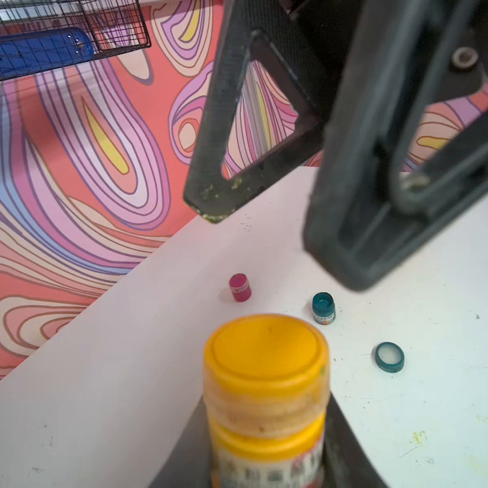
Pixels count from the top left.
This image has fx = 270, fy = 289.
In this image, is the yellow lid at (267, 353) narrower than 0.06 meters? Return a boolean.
true

